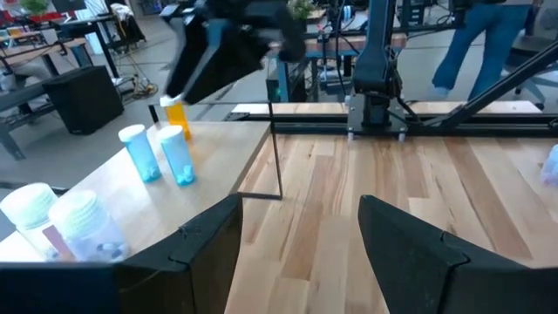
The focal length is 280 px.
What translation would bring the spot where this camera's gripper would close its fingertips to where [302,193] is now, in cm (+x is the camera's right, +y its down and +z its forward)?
(2.7, 4.0, 38.8)

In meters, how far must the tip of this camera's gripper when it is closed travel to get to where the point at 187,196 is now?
0.211

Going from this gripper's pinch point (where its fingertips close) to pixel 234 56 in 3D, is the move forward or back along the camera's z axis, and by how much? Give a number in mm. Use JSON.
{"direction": "forward", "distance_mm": 155}

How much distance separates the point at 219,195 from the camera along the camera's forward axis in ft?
0.939

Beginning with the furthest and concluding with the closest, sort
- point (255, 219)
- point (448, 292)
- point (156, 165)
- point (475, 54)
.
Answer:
point (475, 54)
point (255, 219)
point (156, 165)
point (448, 292)

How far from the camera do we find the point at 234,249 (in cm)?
9.1

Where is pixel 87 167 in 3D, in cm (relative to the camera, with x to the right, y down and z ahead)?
(-160.5, 6.4, 232.6)

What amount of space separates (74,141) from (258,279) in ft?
10.427

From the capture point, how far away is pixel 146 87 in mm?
3830

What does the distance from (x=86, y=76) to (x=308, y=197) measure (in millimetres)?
3240

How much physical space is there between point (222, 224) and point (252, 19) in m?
0.253

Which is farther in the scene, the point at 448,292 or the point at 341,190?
the point at 341,190

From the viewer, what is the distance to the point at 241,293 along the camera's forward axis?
35.1 centimetres

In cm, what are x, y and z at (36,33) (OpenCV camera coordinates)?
(-259.0, -133.0, 296.2)

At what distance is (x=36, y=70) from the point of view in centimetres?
314.1

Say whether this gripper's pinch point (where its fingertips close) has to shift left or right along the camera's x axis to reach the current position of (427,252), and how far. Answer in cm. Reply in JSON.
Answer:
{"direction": "right", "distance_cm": 2.5}

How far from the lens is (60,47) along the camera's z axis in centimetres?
309.2

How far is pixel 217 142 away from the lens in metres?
0.381

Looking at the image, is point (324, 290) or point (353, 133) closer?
point (324, 290)

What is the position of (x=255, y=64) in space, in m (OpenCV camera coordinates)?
(-0.027, -0.098, 0.291)

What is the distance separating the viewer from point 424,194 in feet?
1.499

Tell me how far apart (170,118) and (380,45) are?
407 millimetres

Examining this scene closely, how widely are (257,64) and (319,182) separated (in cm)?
27.9

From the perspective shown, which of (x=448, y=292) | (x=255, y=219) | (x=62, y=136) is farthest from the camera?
(x=62, y=136)

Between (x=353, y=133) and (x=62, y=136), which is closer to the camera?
(x=353, y=133)

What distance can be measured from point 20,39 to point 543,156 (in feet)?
13.546

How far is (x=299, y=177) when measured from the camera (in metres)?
0.538
